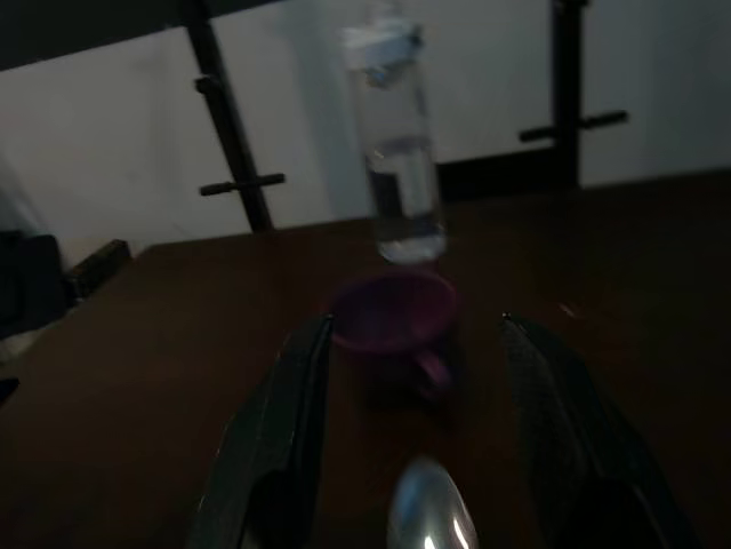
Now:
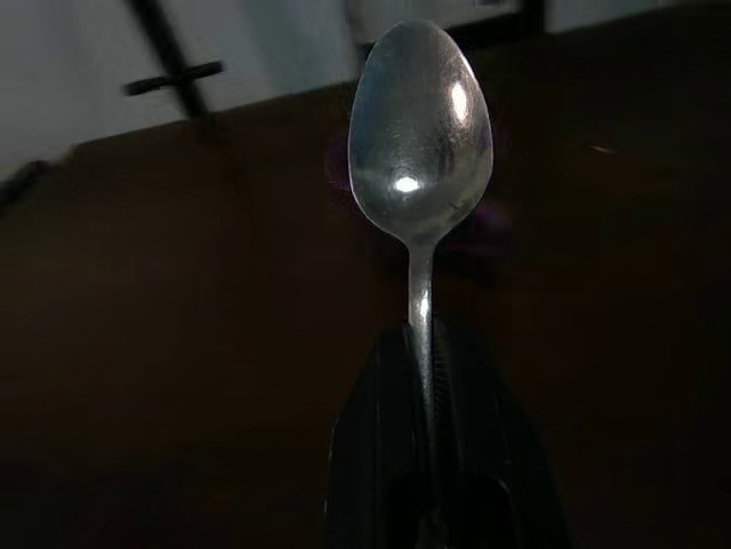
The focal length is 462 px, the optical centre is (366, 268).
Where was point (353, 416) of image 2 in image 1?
on the gripper
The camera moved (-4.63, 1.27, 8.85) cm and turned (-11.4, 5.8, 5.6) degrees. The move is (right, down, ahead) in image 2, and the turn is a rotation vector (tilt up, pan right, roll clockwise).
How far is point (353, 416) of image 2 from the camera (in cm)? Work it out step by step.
Same point in image 1: it moves with the camera, so can't triangulate
Depth by eye: about 7.6 cm
